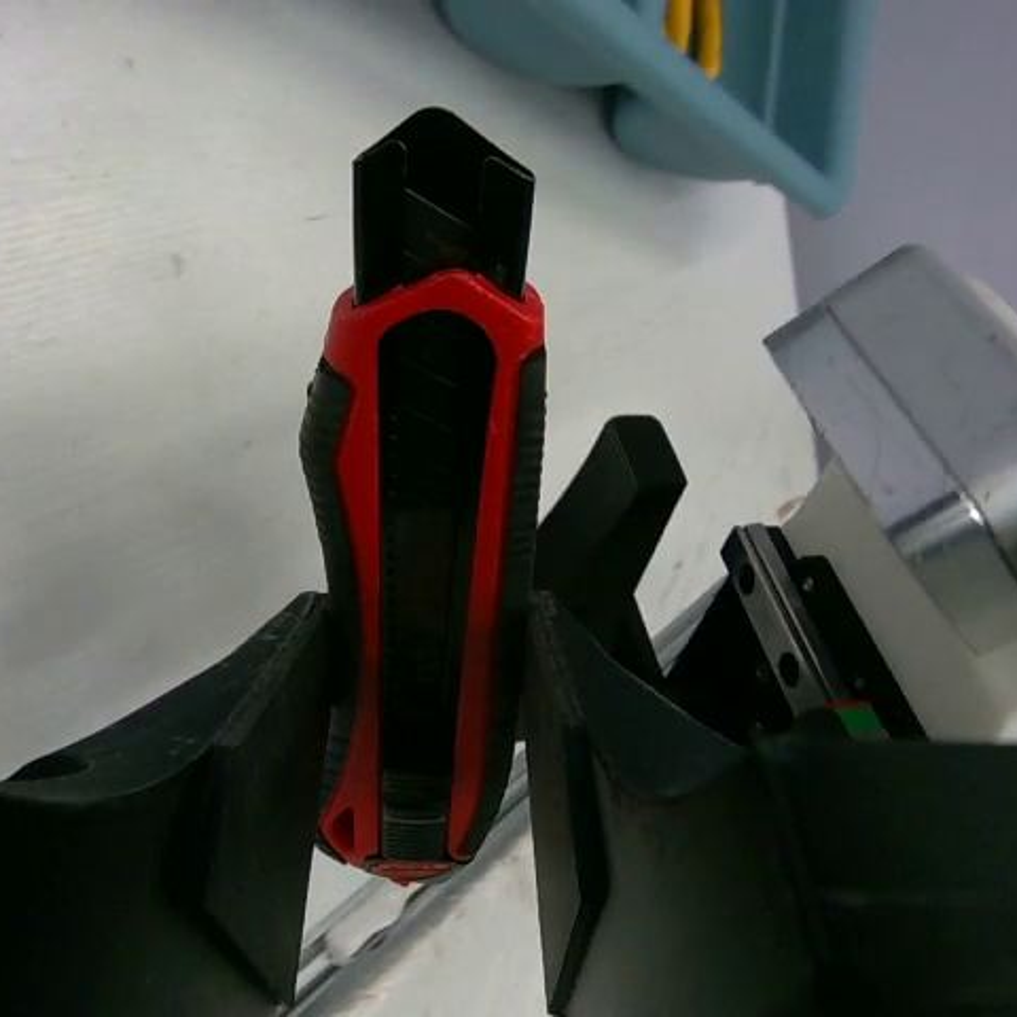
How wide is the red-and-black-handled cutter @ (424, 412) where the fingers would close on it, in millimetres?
roughly 33 millimeters
